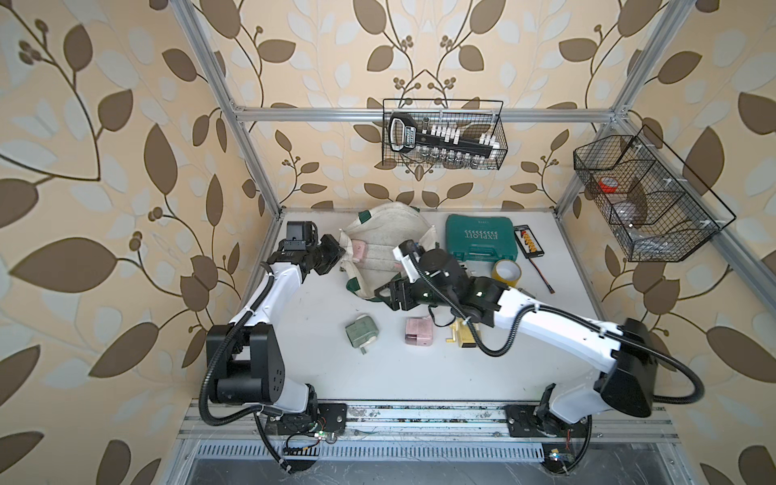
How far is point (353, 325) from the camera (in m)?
0.860
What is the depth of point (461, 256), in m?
1.035
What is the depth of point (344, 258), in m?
0.861
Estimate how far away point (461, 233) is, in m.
1.083
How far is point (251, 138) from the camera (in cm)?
101.4
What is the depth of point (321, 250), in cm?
76.1
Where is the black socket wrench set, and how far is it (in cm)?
(430, 143), 86.7 cm
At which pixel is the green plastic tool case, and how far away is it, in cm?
(472, 238), 106.7 cm
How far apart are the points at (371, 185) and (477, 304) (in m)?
0.756
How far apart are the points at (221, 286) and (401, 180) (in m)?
0.703
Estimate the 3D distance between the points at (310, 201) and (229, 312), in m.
0.512
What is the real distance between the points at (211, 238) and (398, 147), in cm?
61.5
